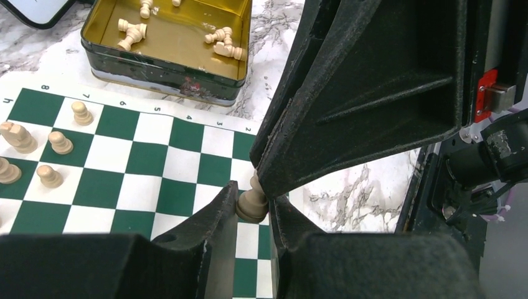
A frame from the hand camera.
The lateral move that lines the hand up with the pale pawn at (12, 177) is 8.5 inches left.
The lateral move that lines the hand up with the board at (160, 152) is 4.2 inches left.
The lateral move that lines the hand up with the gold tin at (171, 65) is 3.6 inches left.
